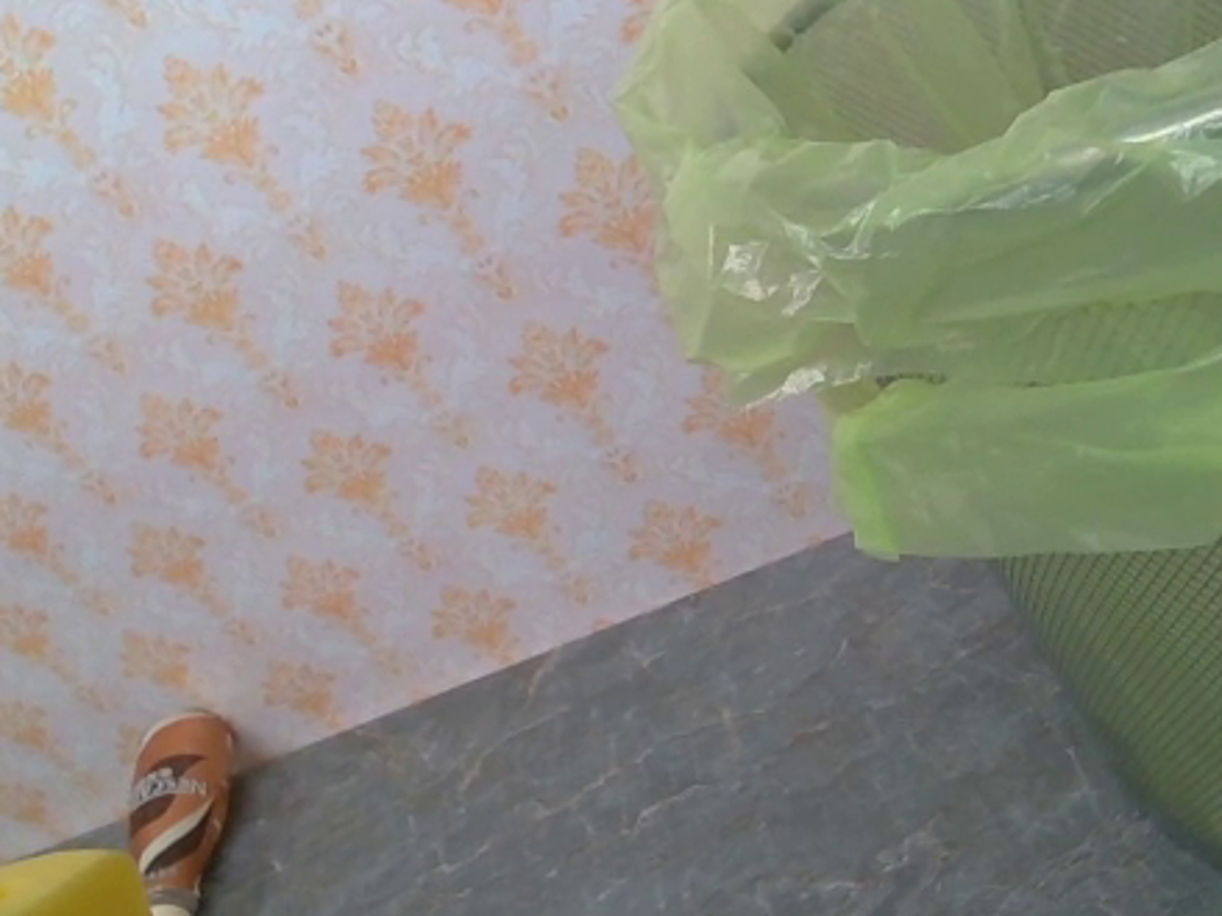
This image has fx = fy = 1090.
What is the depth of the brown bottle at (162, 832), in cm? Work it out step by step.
Actual size ≈ 5.5 cm
Endpoints: (129, 827), (222, 843)
Size in the image = sqrt((222 - 129)^2 + (843 - 827)^2) = 94 px
Depth = focal length * actual size / size in the image = 1090 * 5.5 / 94 = 63.8 cm
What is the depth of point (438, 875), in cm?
56.1
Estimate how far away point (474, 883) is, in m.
0.541
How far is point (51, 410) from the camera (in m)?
0.601
